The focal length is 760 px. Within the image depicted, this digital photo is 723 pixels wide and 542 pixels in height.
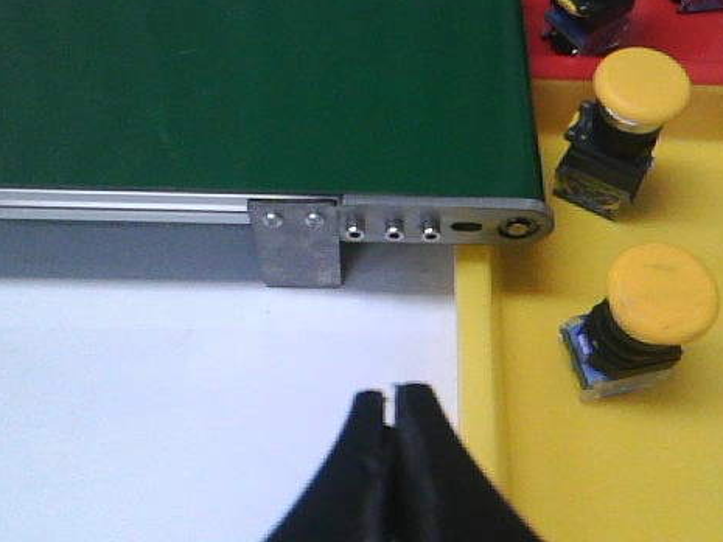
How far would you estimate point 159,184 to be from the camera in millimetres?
283

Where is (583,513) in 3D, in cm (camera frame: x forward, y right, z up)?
(29.6, 8.5, -9.3)

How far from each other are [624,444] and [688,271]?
0.278ft

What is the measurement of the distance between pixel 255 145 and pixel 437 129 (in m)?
0.070

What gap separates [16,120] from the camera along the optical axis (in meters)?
0.294

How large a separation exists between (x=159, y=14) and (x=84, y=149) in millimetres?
72

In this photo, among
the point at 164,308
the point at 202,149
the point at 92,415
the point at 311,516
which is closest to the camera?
the point at 311,516

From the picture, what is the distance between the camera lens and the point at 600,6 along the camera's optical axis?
0.364 metres

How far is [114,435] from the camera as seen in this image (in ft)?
1.017

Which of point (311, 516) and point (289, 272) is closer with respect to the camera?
point (311, 516)

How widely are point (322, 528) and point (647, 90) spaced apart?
10.40 inches

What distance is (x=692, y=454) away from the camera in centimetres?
30.6

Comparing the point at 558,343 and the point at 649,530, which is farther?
the point at 558,343

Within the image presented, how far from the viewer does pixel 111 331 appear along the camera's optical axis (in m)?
0.330

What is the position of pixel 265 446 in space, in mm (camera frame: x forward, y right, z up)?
(308, -38, -69)

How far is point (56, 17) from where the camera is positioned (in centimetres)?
31.8

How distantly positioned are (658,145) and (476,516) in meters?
0.340

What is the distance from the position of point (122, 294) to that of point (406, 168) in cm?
14.0

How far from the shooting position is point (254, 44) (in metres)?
0.314

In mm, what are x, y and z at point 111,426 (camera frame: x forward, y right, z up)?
(311, -99, -61)

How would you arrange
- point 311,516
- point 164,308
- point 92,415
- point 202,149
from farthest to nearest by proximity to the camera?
point 164,308 > point 92,415 > point 202,149 > point 311,516

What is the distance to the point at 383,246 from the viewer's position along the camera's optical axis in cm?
35.1

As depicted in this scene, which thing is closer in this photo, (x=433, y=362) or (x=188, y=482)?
(x=188, y=482)
